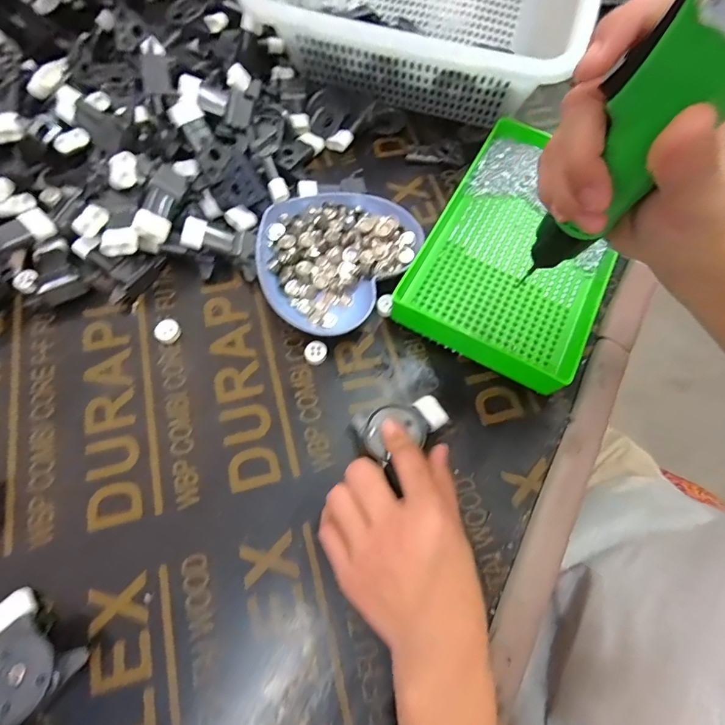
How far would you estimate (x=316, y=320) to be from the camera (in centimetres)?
35.0

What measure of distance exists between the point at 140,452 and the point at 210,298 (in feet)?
0.452

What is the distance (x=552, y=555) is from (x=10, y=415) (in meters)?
0.418

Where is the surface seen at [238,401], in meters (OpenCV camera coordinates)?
(-0.097, 0.031, 0.325)

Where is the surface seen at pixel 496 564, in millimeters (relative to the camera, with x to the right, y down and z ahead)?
(93, 141, 288)

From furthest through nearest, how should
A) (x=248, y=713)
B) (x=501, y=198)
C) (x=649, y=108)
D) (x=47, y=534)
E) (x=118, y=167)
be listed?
(x=501, y=198) → (x=118, y=167) → (x=47, y=534) → (x=248, y=713) → (x=649, y=108)

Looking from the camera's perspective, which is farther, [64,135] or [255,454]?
[64,135]

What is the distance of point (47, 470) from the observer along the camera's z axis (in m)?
0.300

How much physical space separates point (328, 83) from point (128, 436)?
0.403 meters

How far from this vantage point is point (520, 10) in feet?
1.570

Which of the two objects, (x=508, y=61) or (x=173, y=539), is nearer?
(x=173, y=539)

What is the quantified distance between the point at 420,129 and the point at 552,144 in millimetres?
303

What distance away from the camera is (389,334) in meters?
0.356

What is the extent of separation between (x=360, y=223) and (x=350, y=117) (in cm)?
15.6

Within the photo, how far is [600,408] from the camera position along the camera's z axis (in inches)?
13.06

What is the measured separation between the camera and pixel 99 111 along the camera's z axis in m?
0.364

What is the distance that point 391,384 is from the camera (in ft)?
1.096

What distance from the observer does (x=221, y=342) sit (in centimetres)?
34.3

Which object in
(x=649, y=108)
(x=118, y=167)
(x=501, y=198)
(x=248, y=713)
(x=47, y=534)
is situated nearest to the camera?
(x=649, y=108)

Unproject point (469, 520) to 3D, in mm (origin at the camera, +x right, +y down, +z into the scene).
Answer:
(77, 114, 298)

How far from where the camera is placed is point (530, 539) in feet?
0.983

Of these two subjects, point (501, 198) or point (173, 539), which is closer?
point (173, 539)

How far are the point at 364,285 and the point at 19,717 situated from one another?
1.137 feet
